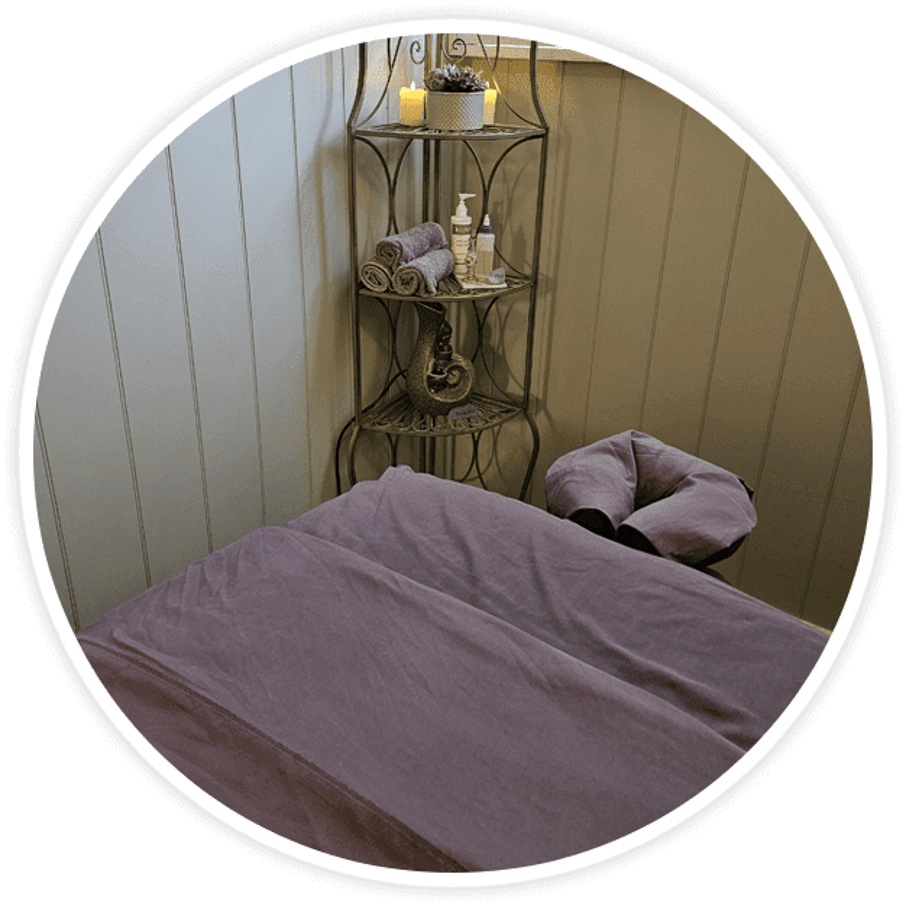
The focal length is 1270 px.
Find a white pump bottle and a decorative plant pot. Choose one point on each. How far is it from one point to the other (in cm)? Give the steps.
White pump bottle: pixel (460, 235), depth ≈ 268.4 cm
Decorative plant pot: pixel (455, 110), depth ≈ 249.6 cm
Offset across the image ≈ 21.2 cm
Depth offset = 268.4 - 249.6 = 18.8 cm
Total distance = sqrt(offset across the image^2 + depth offset^2) = sqrt(21.2^2 + 18.8^2) = 28.3 cm
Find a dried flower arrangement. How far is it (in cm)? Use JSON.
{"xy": [455, 80], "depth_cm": 249.2}
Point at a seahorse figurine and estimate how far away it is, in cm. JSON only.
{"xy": [436, 365], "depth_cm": 279.1}
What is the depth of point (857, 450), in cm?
246.8
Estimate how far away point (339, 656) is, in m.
1.883
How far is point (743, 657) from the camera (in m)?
1.900
